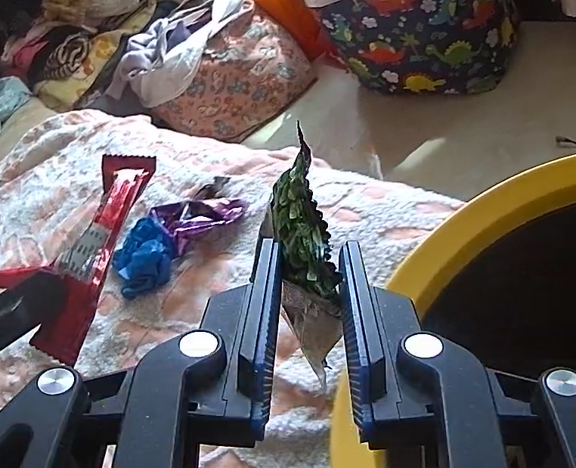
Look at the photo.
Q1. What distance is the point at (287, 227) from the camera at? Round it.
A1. 0.13 meters

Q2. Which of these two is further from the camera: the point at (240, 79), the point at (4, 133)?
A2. the point at (240, 79)

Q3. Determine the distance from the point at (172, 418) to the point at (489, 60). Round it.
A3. 1.20 meters

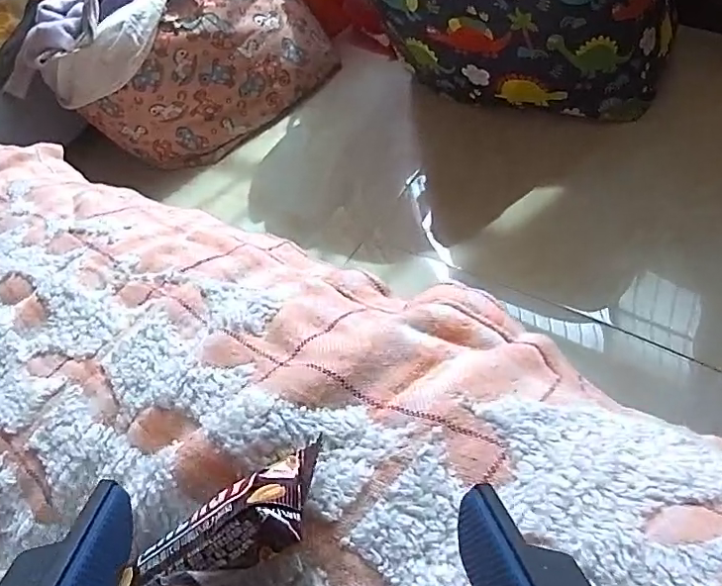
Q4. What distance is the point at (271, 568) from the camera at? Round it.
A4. 0.14 meters

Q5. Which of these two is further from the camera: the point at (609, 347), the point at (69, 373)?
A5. the point at (609, 347)

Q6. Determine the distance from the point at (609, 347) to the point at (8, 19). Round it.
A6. 1.41 meters

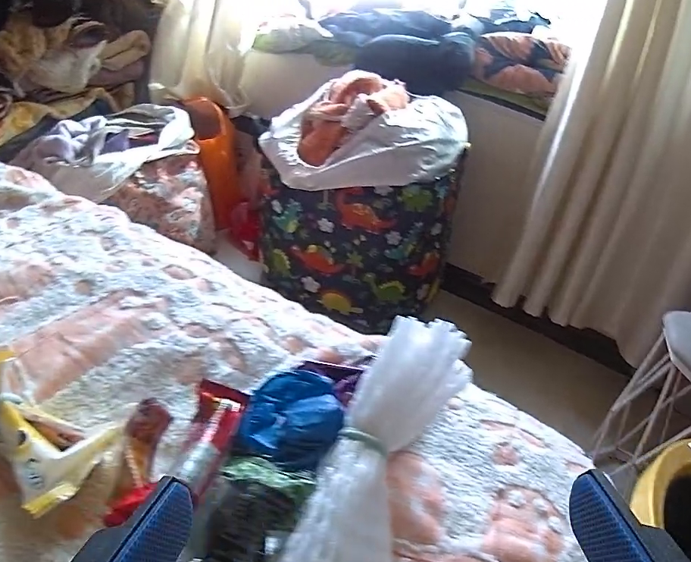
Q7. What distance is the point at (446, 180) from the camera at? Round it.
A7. 1.09 meters

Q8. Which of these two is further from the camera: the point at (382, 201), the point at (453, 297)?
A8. the point at (453, 297)

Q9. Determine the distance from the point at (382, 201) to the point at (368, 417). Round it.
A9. 0.87 meters

